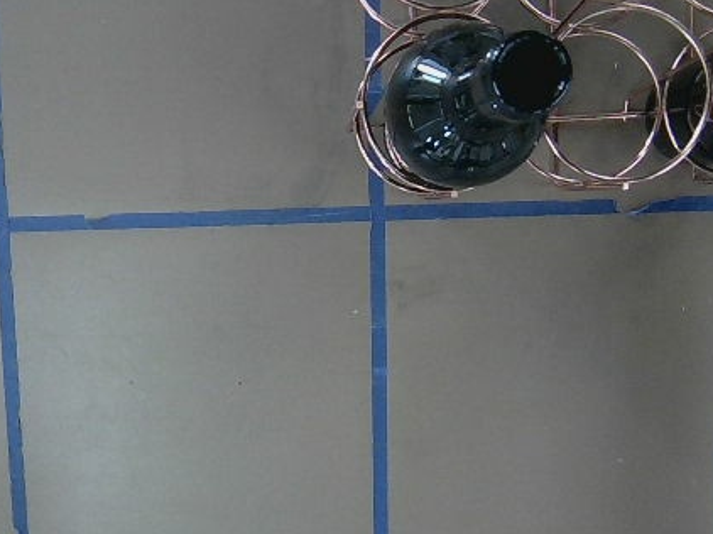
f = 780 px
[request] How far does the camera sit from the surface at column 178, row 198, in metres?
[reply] Its depth is about 0.502 m.
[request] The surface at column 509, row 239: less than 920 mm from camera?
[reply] Yep
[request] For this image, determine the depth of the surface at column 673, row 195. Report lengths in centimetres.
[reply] Estimated at 51.6 cm.
